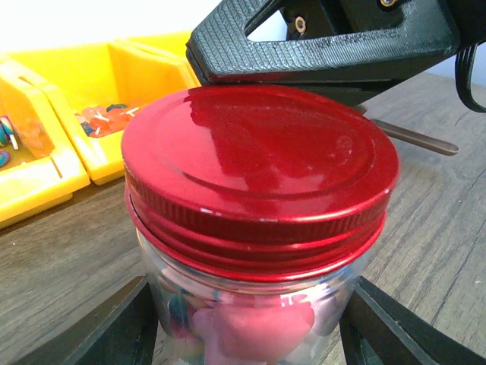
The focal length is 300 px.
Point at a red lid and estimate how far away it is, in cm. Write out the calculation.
Location: (262, 182)
Edges: (127, 183), (395, 183)
Apparent size = 395 - 127 = 268 px
Actual size ~ 5.1 cm
Distance from the camera = focal length * actual size / apparent size = 300 * 5.1 / 268 = 5.7 cm
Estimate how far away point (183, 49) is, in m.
0.414
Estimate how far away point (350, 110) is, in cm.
8.0
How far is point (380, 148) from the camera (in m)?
0.065
